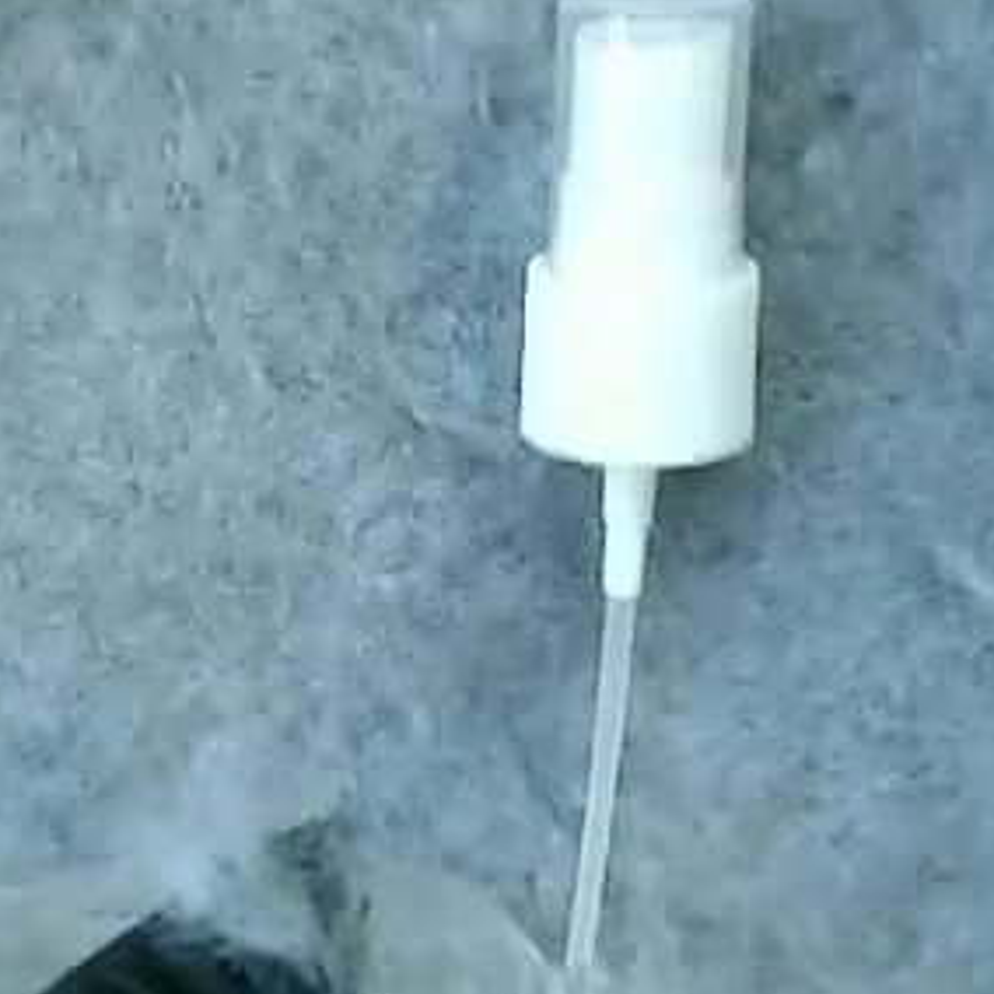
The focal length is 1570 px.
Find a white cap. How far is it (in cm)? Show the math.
Position in the image: (642, 295)
Edge pixels: (529, 287), (756, 294)
Size in the image = sqrt((756 - 529)^2 + (294 - 287)^2) = 227 px
True size: about 2.1 cm
Distance from the camera = focal length * true size / size in the image = 1570 * 2.1 / 227 = 14.5 cm
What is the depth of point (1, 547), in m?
0.18
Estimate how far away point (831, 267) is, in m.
0.16
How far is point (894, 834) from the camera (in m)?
0.17
